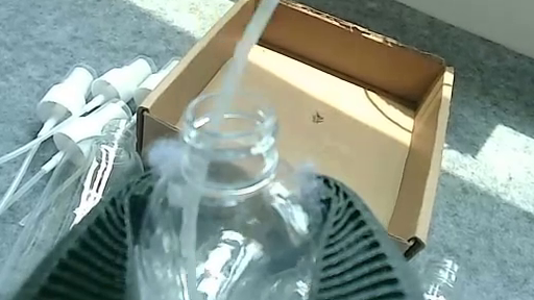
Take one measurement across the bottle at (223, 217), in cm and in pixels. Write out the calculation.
Real span: about 3.9 cm
Edges: (144, 217), (319, 217)
Span in pixels = 319 - 144 = 175 px
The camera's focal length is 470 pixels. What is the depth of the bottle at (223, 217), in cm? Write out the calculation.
Distance = focal length * real span / span in pixels = 470 * 3.9 / 175 = 10.5 cm
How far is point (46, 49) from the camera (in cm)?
32.2
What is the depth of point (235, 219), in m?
0.105
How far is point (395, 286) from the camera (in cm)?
8.3
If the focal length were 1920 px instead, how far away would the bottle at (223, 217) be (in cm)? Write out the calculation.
Distance = focal length * real span / span in pixels = 1920 * 3.9 / 175 = 42.8 cm
